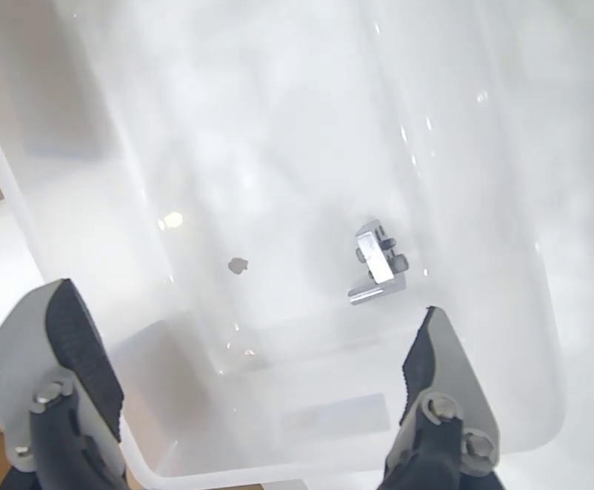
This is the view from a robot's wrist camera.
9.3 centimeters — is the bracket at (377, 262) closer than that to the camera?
nope
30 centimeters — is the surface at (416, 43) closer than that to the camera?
yep
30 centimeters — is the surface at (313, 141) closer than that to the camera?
yep
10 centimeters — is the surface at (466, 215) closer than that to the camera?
nope
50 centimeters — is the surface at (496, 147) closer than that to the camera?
yep
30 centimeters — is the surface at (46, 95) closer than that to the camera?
yep
